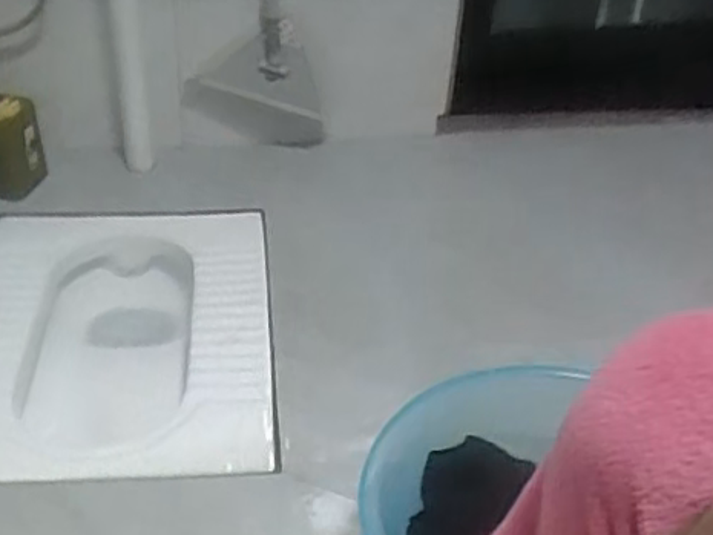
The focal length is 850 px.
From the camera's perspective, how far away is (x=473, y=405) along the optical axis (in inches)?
35.14

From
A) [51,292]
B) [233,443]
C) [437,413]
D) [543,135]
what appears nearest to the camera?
[437,413]

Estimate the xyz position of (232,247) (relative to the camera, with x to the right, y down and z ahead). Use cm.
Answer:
(-19.8, -3.2, 134.5)

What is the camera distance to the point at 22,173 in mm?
1494

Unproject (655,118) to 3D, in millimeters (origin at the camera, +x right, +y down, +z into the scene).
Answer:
(587, -294, 1742)

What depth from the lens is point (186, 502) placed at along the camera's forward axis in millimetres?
895

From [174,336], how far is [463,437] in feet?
2.013

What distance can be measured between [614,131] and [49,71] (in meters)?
1.072

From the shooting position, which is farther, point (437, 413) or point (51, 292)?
point (51, 292)

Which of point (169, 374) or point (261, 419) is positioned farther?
point (169, 374)

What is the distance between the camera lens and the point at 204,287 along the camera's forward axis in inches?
48.38

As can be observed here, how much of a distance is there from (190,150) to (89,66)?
244 millimetres

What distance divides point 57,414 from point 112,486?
30.2 centimetres

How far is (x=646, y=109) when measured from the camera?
1.757 metres

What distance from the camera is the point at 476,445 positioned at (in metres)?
0.842

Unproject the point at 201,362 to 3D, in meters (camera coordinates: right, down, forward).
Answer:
(-0.201, 0.123, 1.092)

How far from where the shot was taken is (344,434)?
1.029m

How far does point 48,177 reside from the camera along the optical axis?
5.048 ft

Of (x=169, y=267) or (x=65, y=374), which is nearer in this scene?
(x=65, y=374)

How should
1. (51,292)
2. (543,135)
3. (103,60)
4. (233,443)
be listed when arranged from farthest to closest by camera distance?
(543,135) > (103,60) > (51,292) > (233,443)

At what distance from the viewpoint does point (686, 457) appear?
346mm

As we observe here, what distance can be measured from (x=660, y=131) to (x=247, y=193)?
2.681ft

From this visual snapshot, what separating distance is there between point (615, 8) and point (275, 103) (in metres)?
0.700
